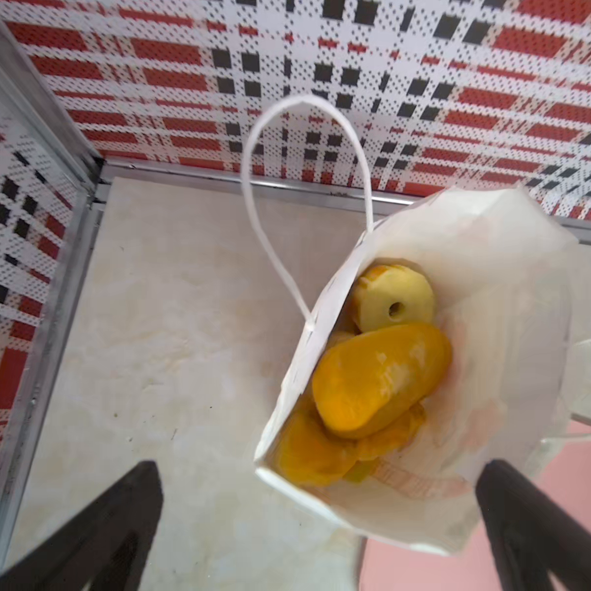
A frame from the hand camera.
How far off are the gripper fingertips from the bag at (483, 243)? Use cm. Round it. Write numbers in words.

Twenty-six centimetres

